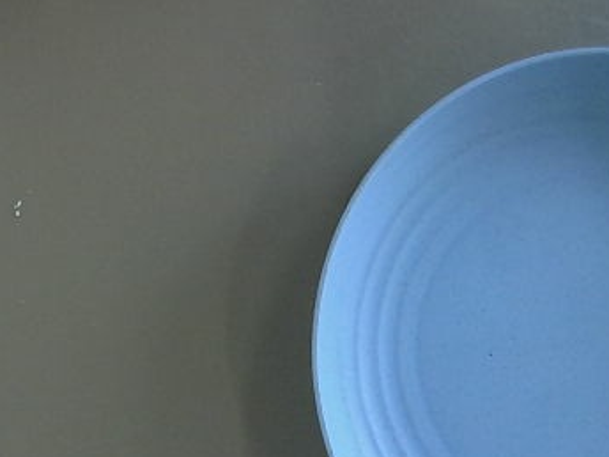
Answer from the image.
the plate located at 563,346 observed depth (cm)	33.0
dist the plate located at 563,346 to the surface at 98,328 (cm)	17.9
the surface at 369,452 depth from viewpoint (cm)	30.4
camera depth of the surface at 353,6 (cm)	33.8
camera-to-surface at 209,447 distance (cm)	30.8
